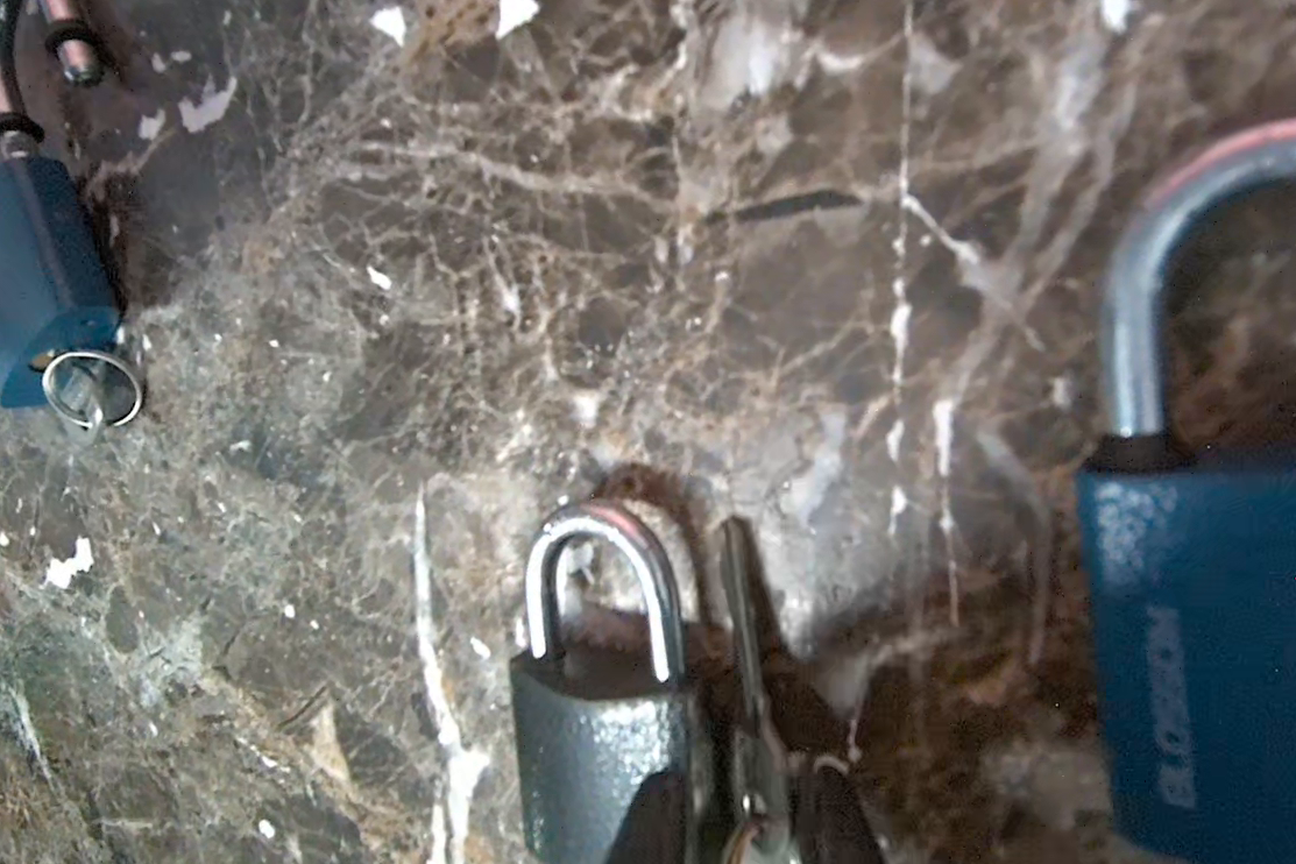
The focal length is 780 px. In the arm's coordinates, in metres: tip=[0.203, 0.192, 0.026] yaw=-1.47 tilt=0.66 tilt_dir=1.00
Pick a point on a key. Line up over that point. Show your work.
Key: pixel (751, 678)
Spot straight below the gripper: (776, 756)
Offset right in the image ≈ -0.004 m
Offset up in the image ≈ 0.009 m
Image right, in the arm's axes = (cos(yaw), sin(yaw)) = (cos(-1.47), sin(-1.47)) = (0.101, -0.995)
Image up, in the arm's axes = (-sin(yaw), cos(yaw)) = (0.995, 0.101)
Move = offset right · image right + offset up · image up = -0.004 · (0.101, -0.995) + 0.009 · (0.995, 0.101) = (0.009, 0.005) m
Goal = tip + move = (0.203, 0.192) + (0.009, 0.005) = (0.212, 0.197) m
Distance to move = √(0.009² + 0.005²) = 0.010 m
Lined up before moving (within 0.02 m)? 0.010 < 0.02, so yes
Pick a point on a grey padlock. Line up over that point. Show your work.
Grey padlock: pixel (600, 753)
Spot straight below the gripper: (776, 756)
Offset right in the image ≈ -0.021 m
Offset up in the image ≈ 0.000 m
Image right, in the arm's axes = (cos(yaw), sin(yaw)) = (cos(-1.47), sin(-1.47)) = (0.101, -0.995)
Image up, in the arm's axes = (-sin(yaw), cos(yaw)) = (0.995, 0.101)
Move = offset right · image right + offset up · image up = -0.021 · (0.101, -0.995) + 0.000 · (0.995, 0.101) = (-0.002, 0.021) m
Goal = tip + move = (0.203, 0.192) + (-0.002, 0.021) = (0.201, 0.213) m
Distance to move = √((-0.002)² + 0.021²) = 0.021 m
Lined up before moving (within 0.02 m)? 0.021 ≥ 0.02, so no
